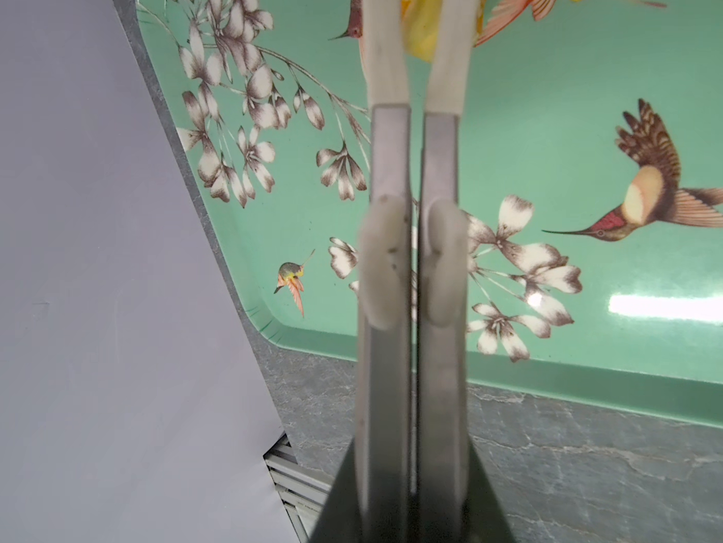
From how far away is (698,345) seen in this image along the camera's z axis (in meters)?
0.151

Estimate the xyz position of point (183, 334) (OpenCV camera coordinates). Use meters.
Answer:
(-0.211, 0.069, 0.454)

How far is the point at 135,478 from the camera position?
1.398 feet

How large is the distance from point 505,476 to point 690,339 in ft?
0.552

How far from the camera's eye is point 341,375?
346 mm

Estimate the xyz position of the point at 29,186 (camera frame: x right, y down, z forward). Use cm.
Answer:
(-30.2, -7.4, 35.8)

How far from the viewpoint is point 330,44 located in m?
0.211

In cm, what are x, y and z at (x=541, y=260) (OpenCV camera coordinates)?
(9.9, -0.6, 18.1)

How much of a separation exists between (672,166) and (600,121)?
3.4 centimetres

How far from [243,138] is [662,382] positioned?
0.321 metres

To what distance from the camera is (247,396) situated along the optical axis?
51.3 cm

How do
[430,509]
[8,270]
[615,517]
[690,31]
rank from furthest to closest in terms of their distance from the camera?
[8,270] → [615,517] → [690,31] → [430,509]

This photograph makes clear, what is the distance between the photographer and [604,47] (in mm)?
132

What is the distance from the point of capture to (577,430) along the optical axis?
212mm

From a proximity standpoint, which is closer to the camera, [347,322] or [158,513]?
[347,322]

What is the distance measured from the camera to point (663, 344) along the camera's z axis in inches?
6.31

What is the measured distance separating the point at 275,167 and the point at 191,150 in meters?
0.096

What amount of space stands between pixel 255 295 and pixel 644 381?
0.321m

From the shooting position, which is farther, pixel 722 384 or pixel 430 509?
pixel 722 384

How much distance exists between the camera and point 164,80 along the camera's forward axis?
0.309 meters

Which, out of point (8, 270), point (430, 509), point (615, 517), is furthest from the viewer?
point (8, 270)

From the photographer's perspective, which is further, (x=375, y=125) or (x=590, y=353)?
(x=590, y=353)

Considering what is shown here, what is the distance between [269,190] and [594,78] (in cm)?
23.8
